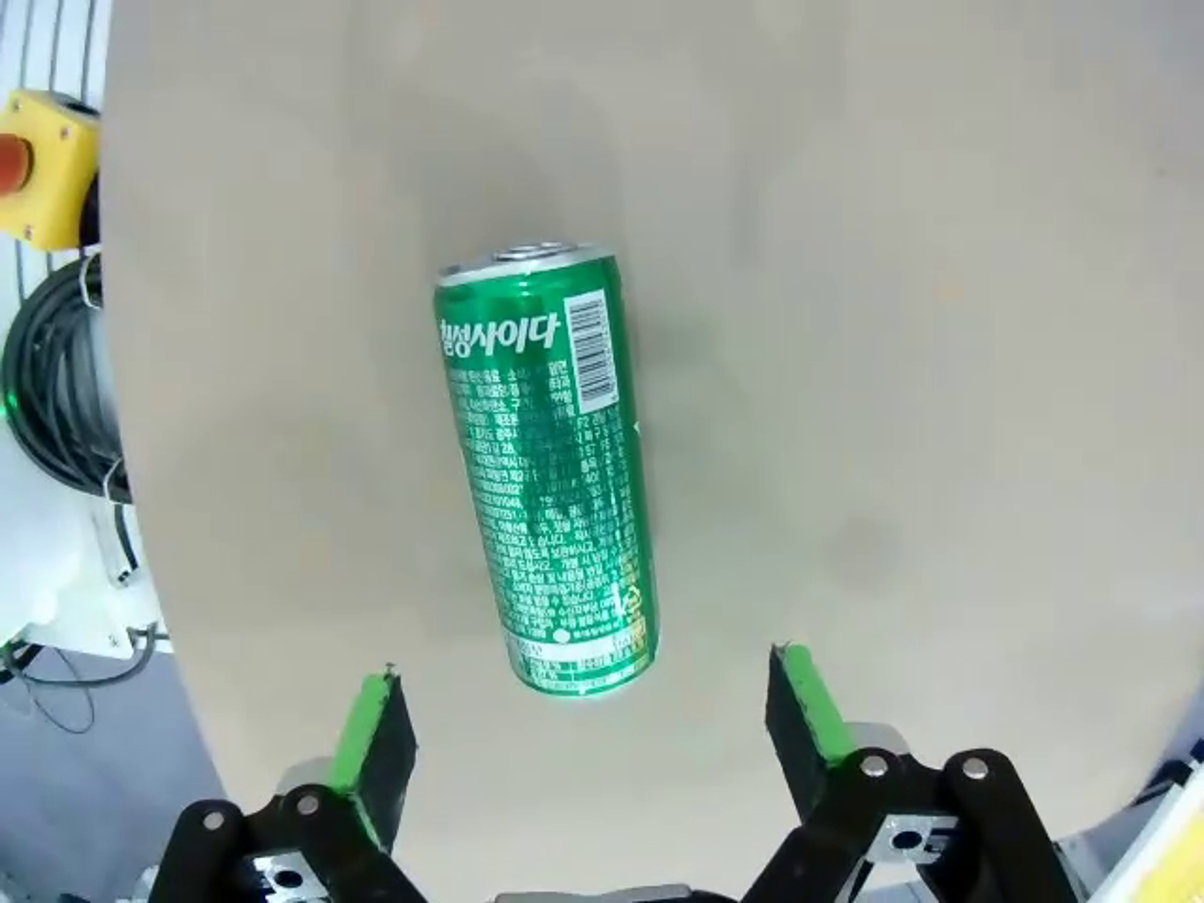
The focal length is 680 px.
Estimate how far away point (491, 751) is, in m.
0.269
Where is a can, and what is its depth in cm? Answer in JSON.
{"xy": [546, 495], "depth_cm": 17.4}
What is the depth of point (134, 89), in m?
0.165
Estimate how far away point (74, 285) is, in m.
0.281
